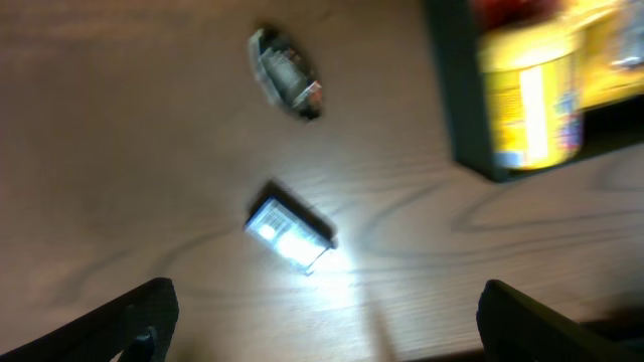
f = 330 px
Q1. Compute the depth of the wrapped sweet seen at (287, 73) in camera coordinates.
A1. 25.3 cm

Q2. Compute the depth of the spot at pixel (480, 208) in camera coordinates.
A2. 31.3 cm

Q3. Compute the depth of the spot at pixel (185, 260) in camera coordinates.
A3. 31.8 cm

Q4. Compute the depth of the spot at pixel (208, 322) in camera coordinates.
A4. 33.7 cm

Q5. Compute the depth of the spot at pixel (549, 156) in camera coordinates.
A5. 21.3 cm

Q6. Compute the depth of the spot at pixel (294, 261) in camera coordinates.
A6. 29.7 cm

